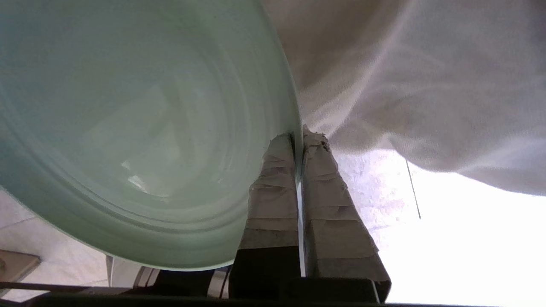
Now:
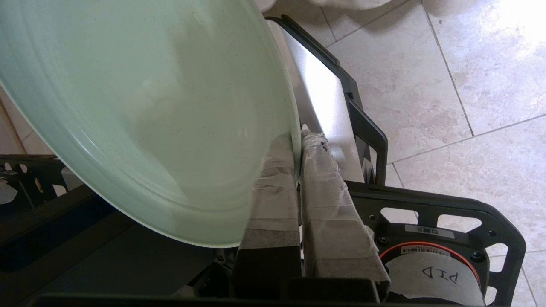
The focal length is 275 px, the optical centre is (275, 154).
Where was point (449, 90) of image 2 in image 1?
[406, 181]
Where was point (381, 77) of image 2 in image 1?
[351, 164]
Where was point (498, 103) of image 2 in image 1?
[442, 197]
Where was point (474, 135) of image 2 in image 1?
[420, 217]
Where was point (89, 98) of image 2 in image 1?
out of view
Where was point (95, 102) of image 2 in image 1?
out of view
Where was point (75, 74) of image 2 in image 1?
out of view
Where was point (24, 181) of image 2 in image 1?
out of view
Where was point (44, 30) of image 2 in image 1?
out of view
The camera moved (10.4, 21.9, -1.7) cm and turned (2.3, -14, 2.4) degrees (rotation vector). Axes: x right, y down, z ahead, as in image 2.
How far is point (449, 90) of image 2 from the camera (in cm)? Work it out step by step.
Same point in image 1: (406, 181)
Lens distortion: small
Without the rotation = (406, 181) rotated by (-2.3, 14, -2.4) degrees = (504, 190)
Shift in y = 190 - 90 = 100 px
Pixels from centre = 190 - 154 = 36 px
Depth = (focal length × move down - pixels from centre × move ahead) / shift = (275 × 21.9 - 36 × (-1.7)) / 100 = (6022.5 - (-61.2)) / 100 = 6083.7 / 100 = 60.8 cm
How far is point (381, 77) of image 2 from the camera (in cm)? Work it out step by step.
Same point in image 1: (351, 164)
Lens distortion: small
Without the rotation = (351, 164) rotated by (-2.3, 14, -2.4) degrees = (431, 172)
Shift in y = 172 - 77 = 95 px
Pixels from centre = 172 - 154 = 18 px
Depth = (focal length × move down - pixels from centre × move ahead) / shift = (275 × 21.9 - 18 × (-1.7)) / 95 = (6022.5 - (-30.6)) / 95 = 6053.1 / 95 = 63.7 cm
